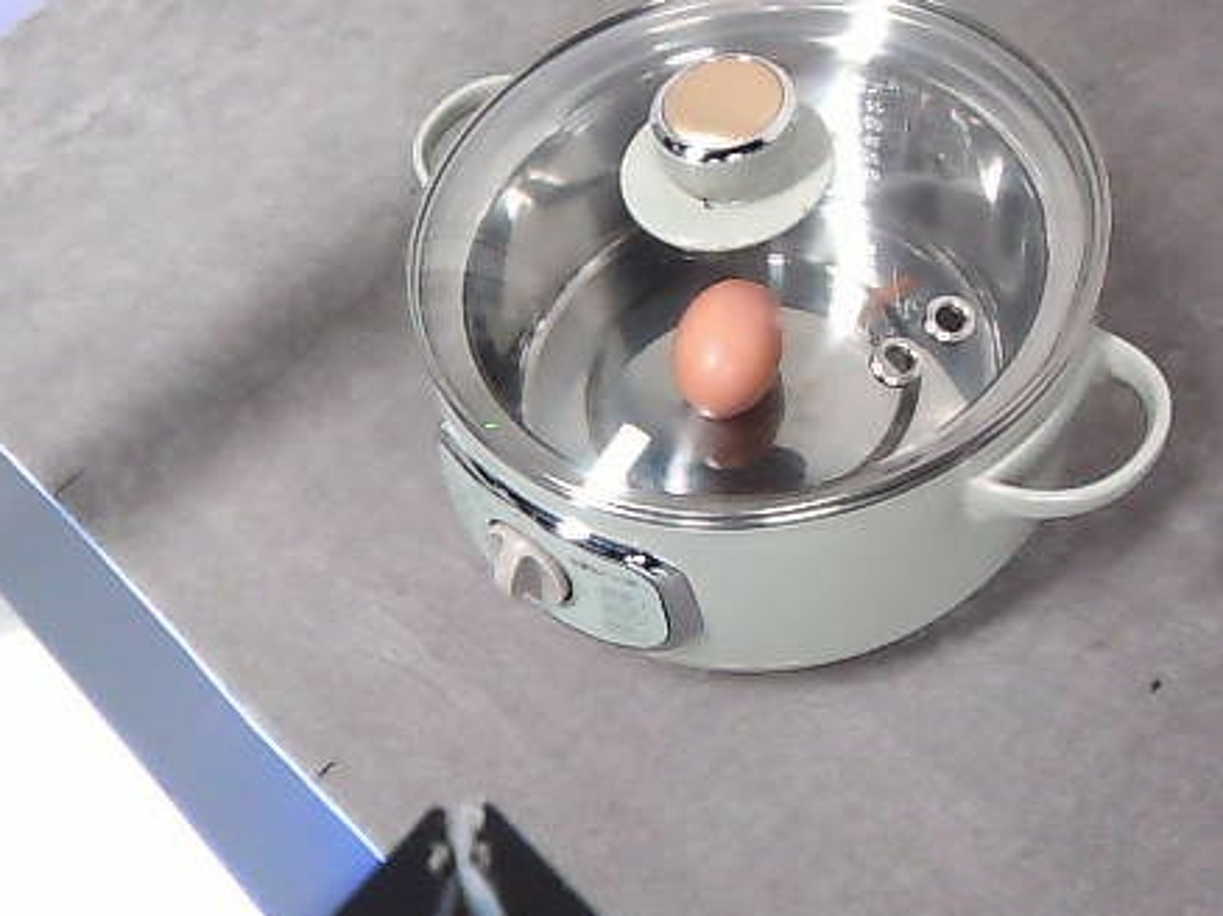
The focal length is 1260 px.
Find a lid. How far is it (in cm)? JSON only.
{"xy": [746, 194], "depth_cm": 40.5}
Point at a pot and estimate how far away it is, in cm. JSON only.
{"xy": [794, 504], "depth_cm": 39.2}
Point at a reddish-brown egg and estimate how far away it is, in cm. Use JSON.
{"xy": [730, 347], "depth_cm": 47.7}
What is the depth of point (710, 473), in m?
0.514
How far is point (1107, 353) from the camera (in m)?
0.407
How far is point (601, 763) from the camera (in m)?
0.511
